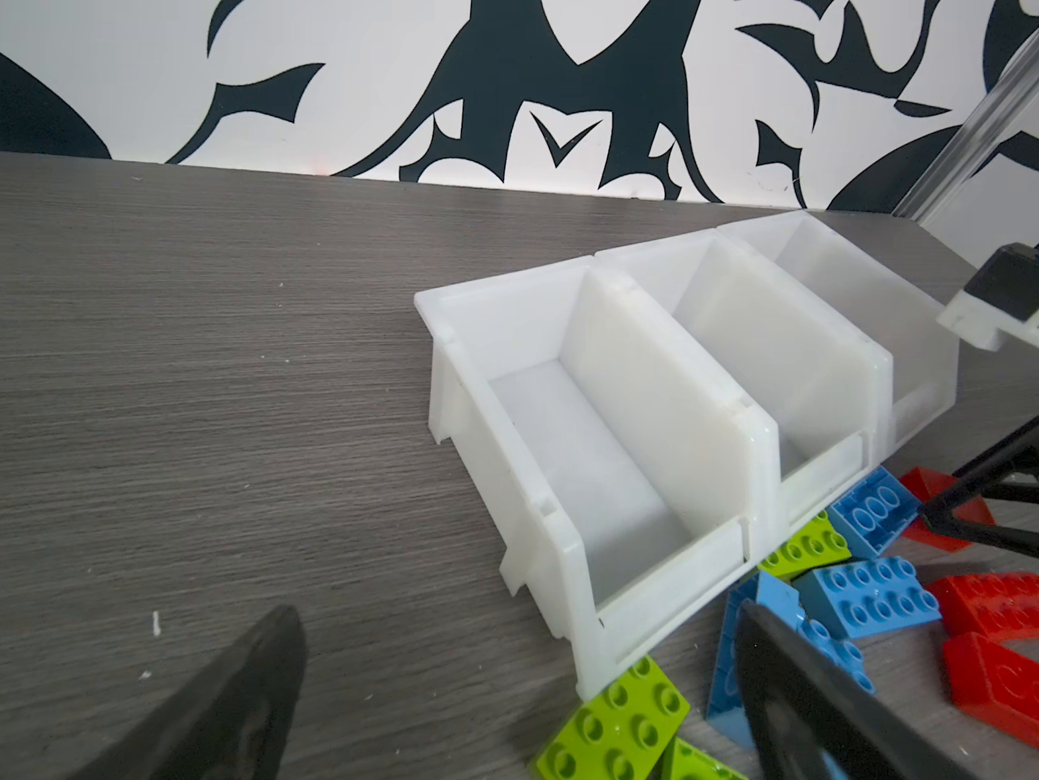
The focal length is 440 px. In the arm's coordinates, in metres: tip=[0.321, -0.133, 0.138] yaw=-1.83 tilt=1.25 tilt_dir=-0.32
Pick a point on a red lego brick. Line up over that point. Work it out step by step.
Red lego brick: pixel (1016, 694)
Spot straight below the gripper: (455, 740)
Error right in the image ≈ 0.272 m
Error up in the image ≈ 0.017 m
Image right, in the arm's axes = (cos(yaw), sin(yaw)) = (cos(-1.83), sin(-1.83)) = (-0.256, -0.967)
Image up, in the arm's axes = (-sin(yaw), cos(yaw)) = (0.967, -0.256)
Move = error right · image right + error up · image up = 0.272 · (-0.256, -0.967) + 0.017 · (0.967, -0.256) = (-0.053, -0.267) m
Goal = tip + move = (0.321, -0.133) + (-0.053, -0.267) = (0.268, -0.400) m
Length of the move = √((-0.053)² + (-0.267)²) = 0.272 m
Lined up before the move (within 0.02 m)? 0.272 ≥ 0.02, so no
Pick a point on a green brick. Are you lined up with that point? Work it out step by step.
Green brick: pixel (601, 755)
Spot straight below the gripper: (455, 740)
Error right in the image ≈ 0.054 m
Error up in the image ≈ -0.006 m
Image right, in the arm's axes = (cos(yaw), sin(yaw)) = (cos(-1.83), sin(-1.83)) = (-0.256, -0.967)
Image up, in the arm's axes = (-sin(yaw), cos(yaw)) = (0.967, -0.256)
Move = error right · image right + error up · image up = 0.054 · (-0.256, -0.967) + (-0.006) · (0.967, -0.256) = (-0.020, -0.051) m
Goal = tip + move = (0.321, -0.133) + (-0.020, -0.051) = (0.301, -0.184) m
Length of the move = √((-0.020)² + (-0.051)²) = 0.055 m
Lined up (within 0.02 m)? 0.055 ≥ 0.02, so no
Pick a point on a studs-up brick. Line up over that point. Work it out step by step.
Studs-up brick: pixel (866, 598)
Spot straight below the gripper: (455, 740)
Error right in the image ≈ 0.214 m
Error up in the image ≈ 0.058 m
Image right, in the arm's axes = (cos(yaw), sin(yaw)) = (cos(-1.83), sin(-1.83)) = (-0.256, -0.967)
Image up, in the arm's axes = (-sin(yaw), cos(yaw)) = (0.967, -0.256)
Move = error right · image right + error up · image up = 0.214 · (-0.256, -0.967) + 0.058 · (0.967, -0.256) = (0.001, -0.222) m
Goal = tip + move = (0.321, -0.133) + (0.001, -0.222) = (0.322, -0.355) m
Length of the move = √(0.001² + (-0.222)²) = 0.222 m
Lined up before the move (within 0.02 m)? 0.222 ≥ 0.02, so no
